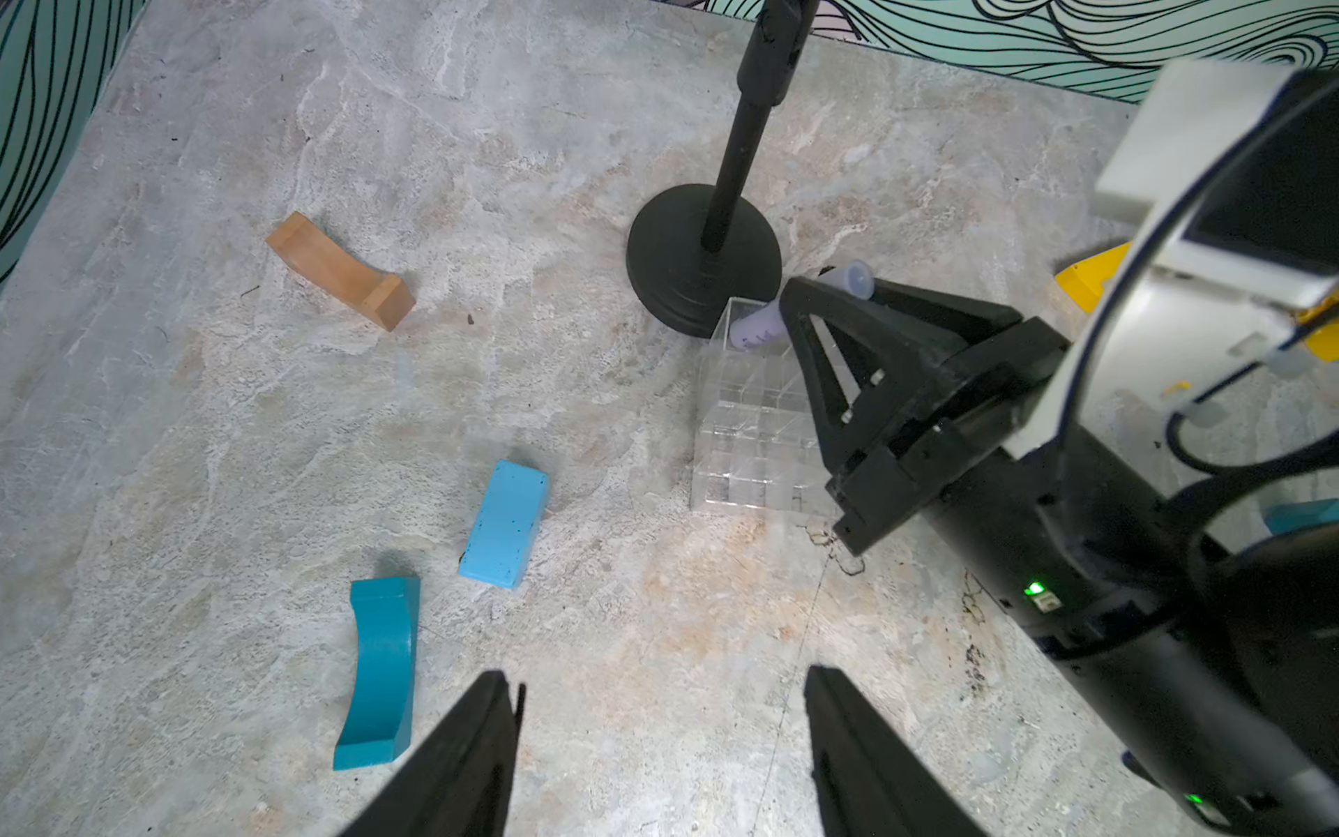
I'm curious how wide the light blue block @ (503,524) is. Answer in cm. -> Approximately 3.1 cm.
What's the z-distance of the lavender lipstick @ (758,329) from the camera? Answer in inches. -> Approximately 9.3 in.
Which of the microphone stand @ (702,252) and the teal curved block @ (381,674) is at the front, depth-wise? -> The teal curved block.
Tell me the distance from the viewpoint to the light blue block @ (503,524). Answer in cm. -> Approximately 24.0 cm.
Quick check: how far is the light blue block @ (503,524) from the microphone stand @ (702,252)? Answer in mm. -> Approximately 207 mm.
